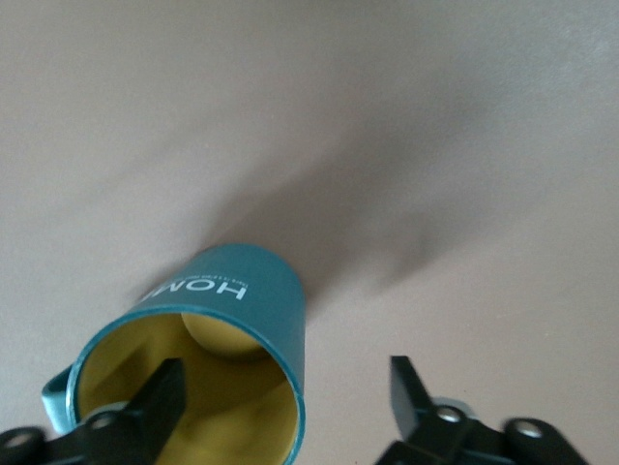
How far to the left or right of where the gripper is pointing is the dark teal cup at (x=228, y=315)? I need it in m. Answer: left by 0.018 meters
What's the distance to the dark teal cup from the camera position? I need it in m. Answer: 0.127 meters
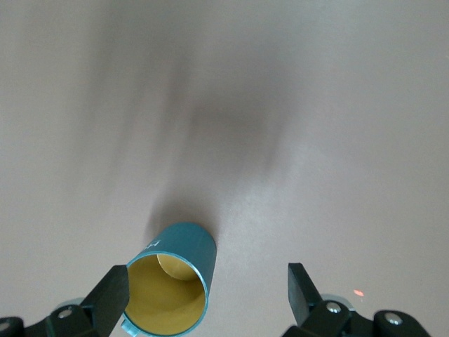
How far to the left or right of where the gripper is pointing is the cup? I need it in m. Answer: left by 0.051 meters
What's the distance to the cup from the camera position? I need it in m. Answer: 0.309 meters
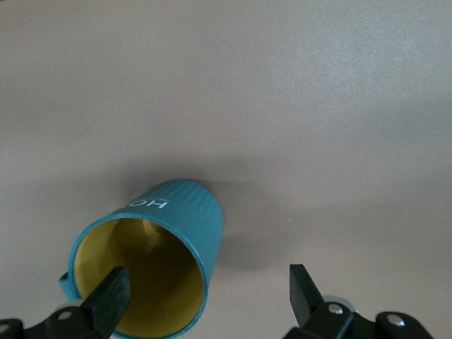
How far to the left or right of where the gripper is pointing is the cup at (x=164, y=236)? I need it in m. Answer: left by 0.042 meters
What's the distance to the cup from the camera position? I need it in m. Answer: 0.229 meters
